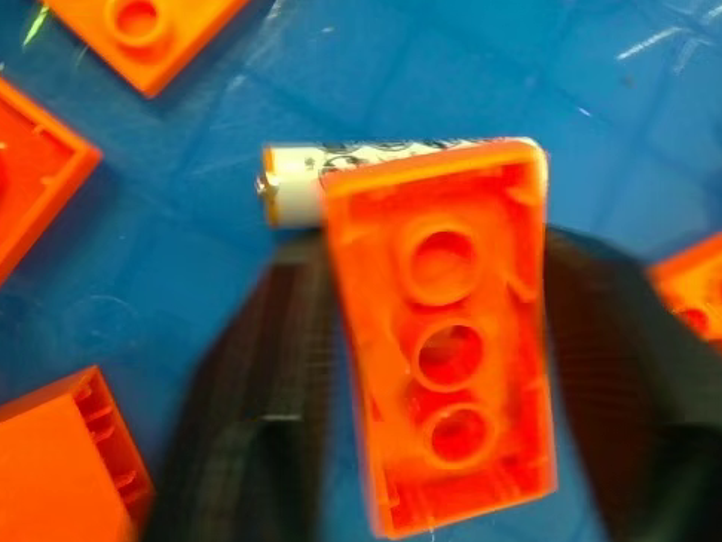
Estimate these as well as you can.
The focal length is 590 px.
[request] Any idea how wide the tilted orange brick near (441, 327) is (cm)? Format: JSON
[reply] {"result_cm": 3.0}
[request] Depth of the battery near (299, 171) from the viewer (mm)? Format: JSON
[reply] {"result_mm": 96}
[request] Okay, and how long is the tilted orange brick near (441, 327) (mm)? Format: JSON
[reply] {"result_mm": 58}
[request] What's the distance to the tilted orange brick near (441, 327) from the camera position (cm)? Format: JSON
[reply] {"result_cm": 9.0}
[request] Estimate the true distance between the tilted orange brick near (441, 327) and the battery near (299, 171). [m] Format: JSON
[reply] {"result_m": 0.034}
